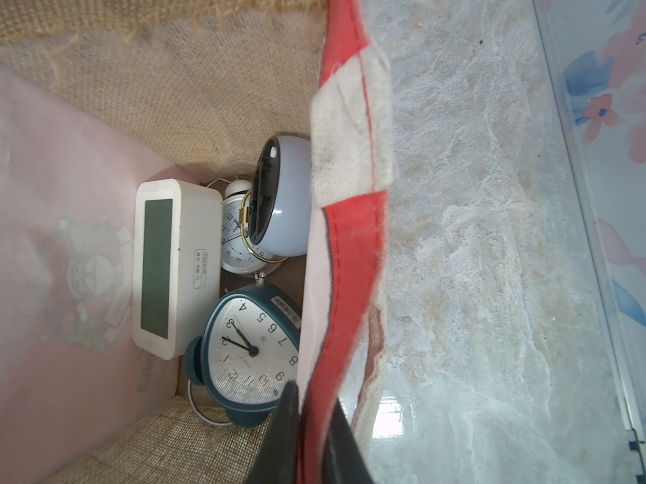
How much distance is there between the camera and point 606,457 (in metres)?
0.289

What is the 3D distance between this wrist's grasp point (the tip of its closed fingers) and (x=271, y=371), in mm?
126

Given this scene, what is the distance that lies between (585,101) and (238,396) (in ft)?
1.597

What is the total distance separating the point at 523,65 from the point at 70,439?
577mm

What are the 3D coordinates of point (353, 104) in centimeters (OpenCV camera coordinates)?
(0.9, -3.8, 8.1)

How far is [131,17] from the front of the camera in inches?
3.99

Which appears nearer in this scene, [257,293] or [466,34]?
[257,293]

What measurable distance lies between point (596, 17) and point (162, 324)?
1.788ft

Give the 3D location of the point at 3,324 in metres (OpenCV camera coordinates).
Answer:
(-0.198, 0.048, 0.162)

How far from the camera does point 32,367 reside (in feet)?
0.571

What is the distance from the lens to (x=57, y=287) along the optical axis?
19.2 cm

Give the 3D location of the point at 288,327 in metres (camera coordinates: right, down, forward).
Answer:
(-0.027, 0.059, 0.202)

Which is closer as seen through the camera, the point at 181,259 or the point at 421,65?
the point at 181,259

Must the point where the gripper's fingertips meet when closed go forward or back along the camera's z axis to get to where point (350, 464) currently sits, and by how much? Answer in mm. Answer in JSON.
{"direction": "back", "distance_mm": 34}

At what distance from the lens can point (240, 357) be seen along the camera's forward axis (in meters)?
0.211

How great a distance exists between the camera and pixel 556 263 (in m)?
0.315

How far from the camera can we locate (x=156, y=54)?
0.121m

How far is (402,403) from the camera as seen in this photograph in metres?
0.301

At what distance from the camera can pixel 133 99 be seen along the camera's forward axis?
16.3cm

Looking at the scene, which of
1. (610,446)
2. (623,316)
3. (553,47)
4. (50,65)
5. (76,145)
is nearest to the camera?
(50,65)

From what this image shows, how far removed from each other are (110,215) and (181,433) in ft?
0.608

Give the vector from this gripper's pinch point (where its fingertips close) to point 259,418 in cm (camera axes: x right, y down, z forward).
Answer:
(-4.8, 8.0, 11.9)

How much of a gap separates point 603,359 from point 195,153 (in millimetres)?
466

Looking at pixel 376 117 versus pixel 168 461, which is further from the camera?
pixel 168 461

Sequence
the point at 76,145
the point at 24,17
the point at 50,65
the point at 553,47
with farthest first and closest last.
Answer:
the point at 553,47 > the point at 76,145 > the point at 50,65 > the point at 24,17

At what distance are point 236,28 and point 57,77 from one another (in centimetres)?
11.1

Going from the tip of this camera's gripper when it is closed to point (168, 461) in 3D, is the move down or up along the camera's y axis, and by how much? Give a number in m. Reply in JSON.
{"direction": "down", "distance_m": 0.107}
